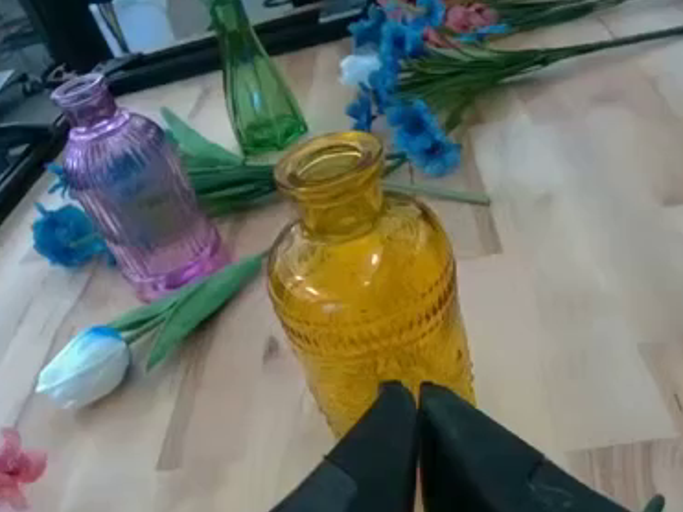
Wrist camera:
Suppose we store range-from-camera for the yellow vase @ (363,260) and the purple vase @ (126,175). Which gets the minimum of the two ranges, the yellow vase @ (363,260) or the purple vase @ (126,175)?
the yellow vase
If the picture were mirrored vertically, on which side of the yellow vase @ (363,260) would the purple vase @ (126,175) show up, right or left?
left
A horizontal line sweeps up the photo from the bottom edge. Which of the yellow vase @ (363,260) or the purple vase @ (126,175) does it touch first?
the yellow vase
To help someone find the purple vase @ (126,175), should I tell them to look left of the yellow vase @ (363,260) in the image?
yes
With only the camera's flash as light, would the yellow vase @ (363,260) receive more flash light than the purple vase @ (126,175)?
yes
If this photo were rotated 180 degrees, which would then sit nearer the bottom edge, the purple vase @ (126,175) or the yellow vase @ (363,260)?
the purple vase
